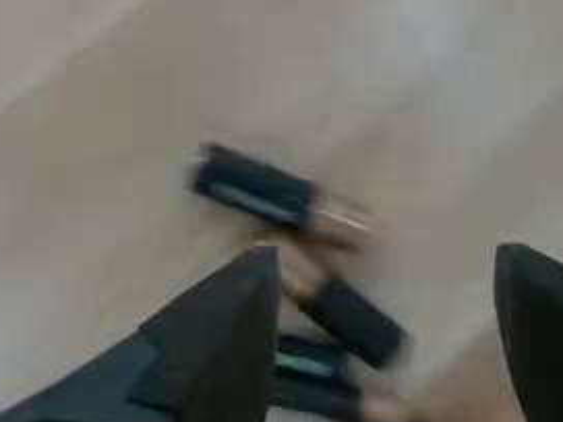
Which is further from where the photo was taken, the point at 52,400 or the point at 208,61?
the point at 208,61

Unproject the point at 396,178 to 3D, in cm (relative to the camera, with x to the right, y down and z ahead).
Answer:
(3.4, -0.9, 19.2)

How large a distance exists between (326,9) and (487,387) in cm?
12.4

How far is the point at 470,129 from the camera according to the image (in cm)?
19.2

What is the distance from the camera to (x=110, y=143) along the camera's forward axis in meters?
0.181

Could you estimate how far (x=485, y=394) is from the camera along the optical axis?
0.206 metres

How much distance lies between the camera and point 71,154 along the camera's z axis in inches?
7.11

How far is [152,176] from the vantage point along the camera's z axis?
18.4cm

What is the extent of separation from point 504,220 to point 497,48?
51 millimetres

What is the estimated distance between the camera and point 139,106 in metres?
0.181

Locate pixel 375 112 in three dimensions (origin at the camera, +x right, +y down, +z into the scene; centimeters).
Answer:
(2.7, -2.8, 18.8)

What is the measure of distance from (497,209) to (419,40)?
56mm

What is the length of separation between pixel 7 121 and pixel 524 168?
5.72 inches

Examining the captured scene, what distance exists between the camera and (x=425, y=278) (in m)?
0.198

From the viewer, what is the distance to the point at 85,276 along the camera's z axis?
0.186m

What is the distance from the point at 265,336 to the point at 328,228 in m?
0.100

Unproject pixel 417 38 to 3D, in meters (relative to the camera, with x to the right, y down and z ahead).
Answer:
(0.039, -0.049, 0.186)

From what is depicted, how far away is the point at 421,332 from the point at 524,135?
66 millimetres

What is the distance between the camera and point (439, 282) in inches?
7.81

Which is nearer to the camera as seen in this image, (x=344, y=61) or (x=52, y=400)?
(x=52, y=400)

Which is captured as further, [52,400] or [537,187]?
[537,187]
